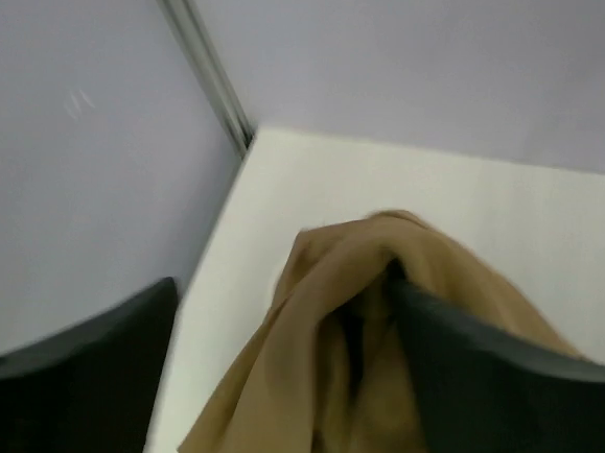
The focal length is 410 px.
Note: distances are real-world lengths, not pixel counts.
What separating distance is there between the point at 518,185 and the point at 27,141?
1.930 feet

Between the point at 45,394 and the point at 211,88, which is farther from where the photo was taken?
the point at 211,88

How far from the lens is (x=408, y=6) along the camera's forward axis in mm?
430

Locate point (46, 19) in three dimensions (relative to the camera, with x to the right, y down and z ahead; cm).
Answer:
(-22.9, -18.6, 35.9)

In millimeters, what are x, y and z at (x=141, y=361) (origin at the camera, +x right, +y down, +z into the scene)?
(-45, 38, 111)

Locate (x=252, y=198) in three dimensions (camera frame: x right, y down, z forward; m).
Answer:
(-0.079, -0.043, 0.640)

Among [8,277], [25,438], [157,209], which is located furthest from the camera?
[157,209]

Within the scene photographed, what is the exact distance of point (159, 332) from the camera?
12.6 centimetres

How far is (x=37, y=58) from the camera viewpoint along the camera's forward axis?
1.173 ft

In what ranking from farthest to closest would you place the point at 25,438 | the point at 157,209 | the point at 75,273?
the point at 157,209, the point at 75,273, the point at 25,438

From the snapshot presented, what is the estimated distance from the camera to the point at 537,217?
544 mm

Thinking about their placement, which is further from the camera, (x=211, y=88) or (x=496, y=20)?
(x=211, y=88)

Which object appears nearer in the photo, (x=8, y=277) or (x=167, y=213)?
(x=8, y=277)

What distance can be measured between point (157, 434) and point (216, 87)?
0.488 metres

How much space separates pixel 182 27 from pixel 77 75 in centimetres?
17.4

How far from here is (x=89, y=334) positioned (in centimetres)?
8.9

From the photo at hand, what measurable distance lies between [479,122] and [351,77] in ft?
0.587

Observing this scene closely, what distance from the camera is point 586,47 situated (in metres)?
0.410

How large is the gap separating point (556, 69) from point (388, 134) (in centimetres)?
23.2

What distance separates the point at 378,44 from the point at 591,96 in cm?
24.2

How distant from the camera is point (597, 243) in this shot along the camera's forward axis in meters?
0.515

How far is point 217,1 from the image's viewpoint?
49.7 centimetres

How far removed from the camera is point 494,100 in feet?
1.651
